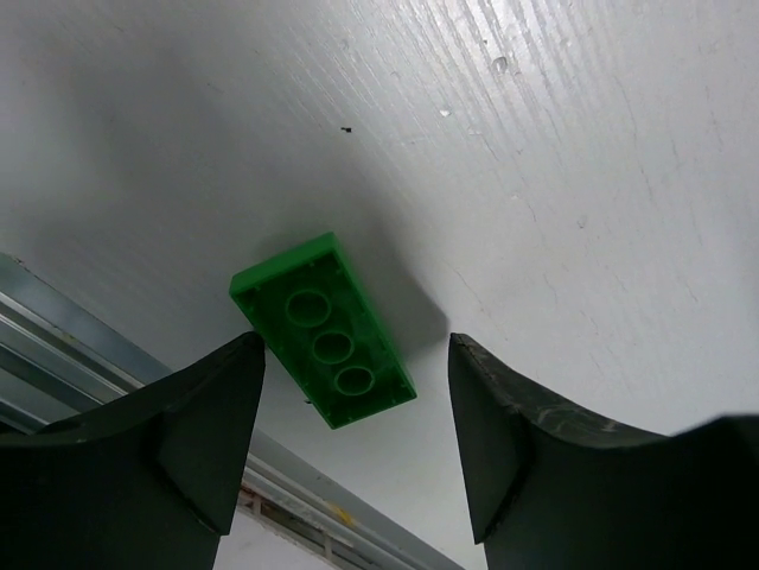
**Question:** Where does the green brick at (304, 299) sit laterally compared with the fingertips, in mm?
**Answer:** left 14 millimeters

